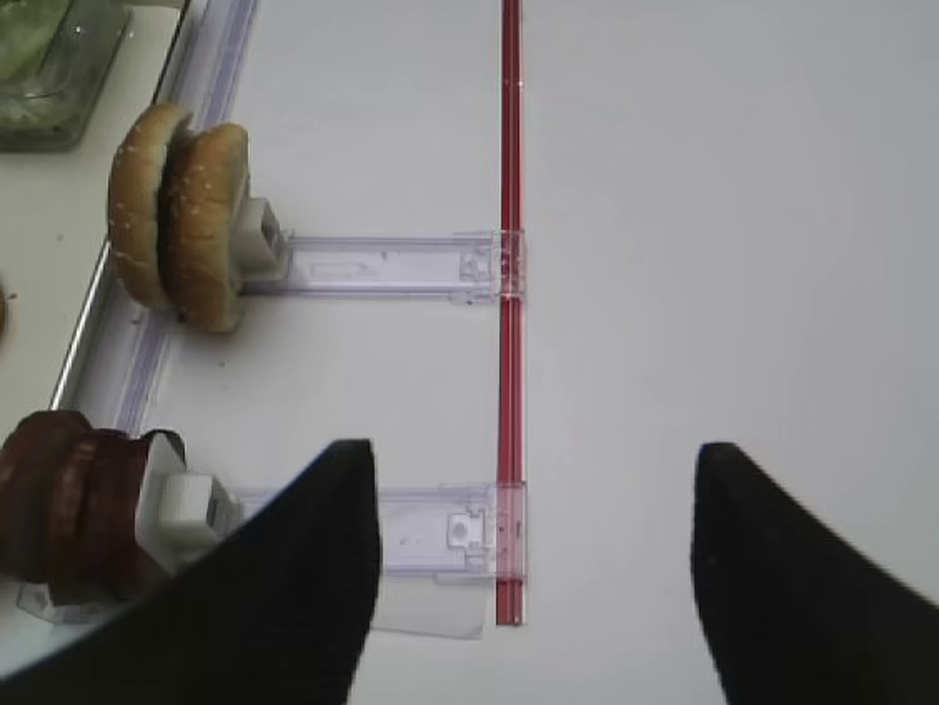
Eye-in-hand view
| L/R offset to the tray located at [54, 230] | 237mm to the left |
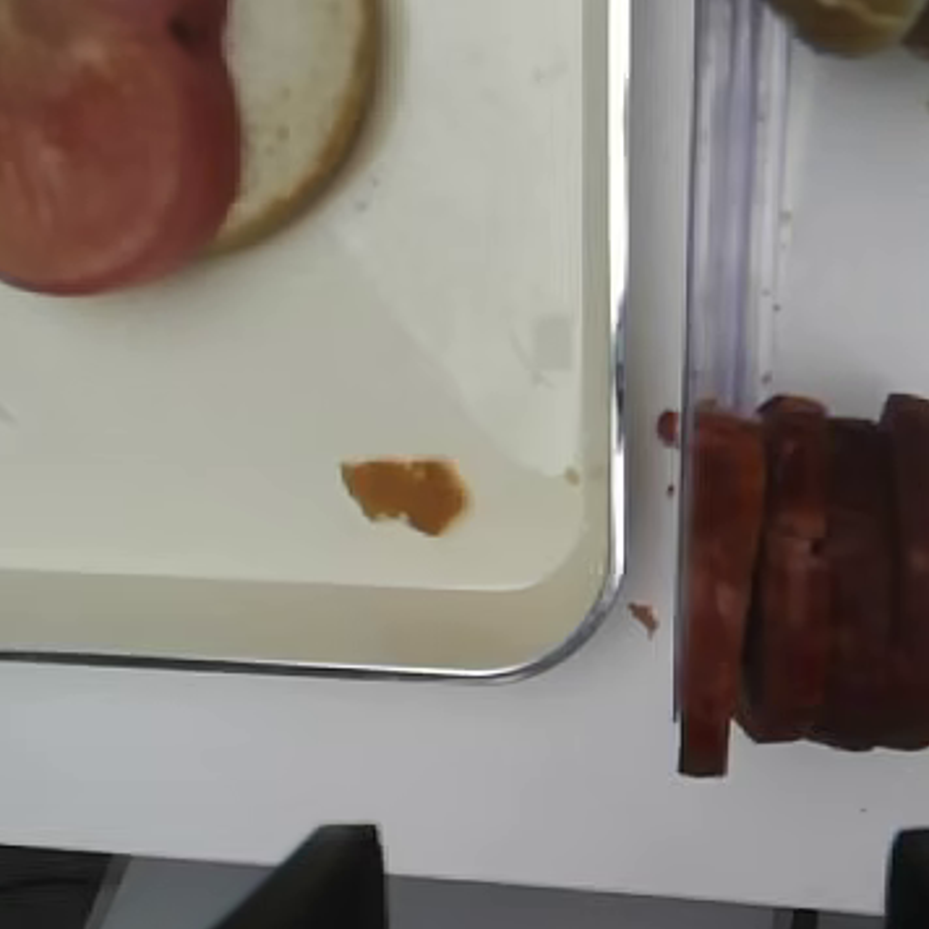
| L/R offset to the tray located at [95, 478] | 113mm to the left |
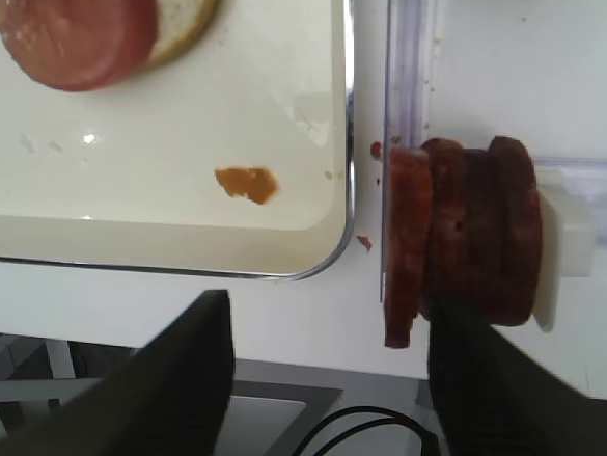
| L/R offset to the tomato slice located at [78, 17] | 86mm to the left |
